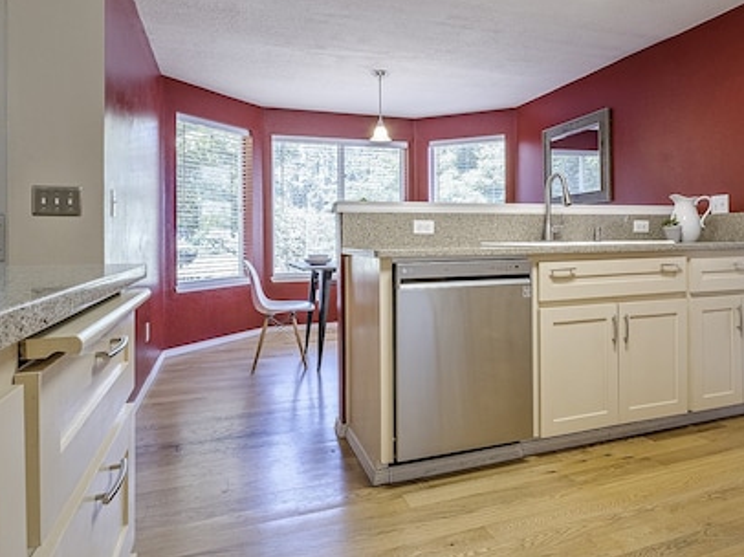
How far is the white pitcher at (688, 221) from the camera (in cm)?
305.3
